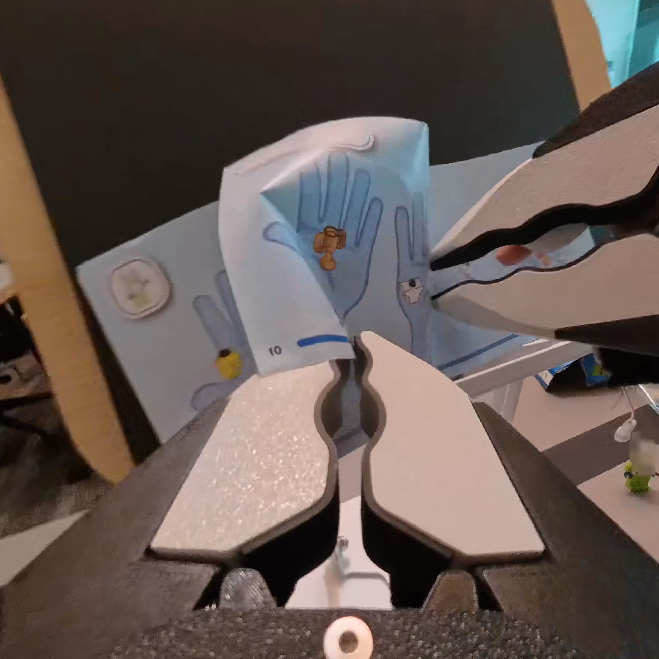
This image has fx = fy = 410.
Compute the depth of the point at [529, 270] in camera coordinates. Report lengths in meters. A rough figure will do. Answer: ~0.14 m
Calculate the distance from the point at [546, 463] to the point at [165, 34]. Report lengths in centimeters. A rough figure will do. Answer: ~22 cm
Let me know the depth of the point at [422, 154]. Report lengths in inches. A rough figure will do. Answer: ~6 in
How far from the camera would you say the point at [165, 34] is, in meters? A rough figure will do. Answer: ~0.19 m
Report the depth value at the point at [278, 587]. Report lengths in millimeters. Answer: ~68 mm
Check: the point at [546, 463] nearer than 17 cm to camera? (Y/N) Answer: Y
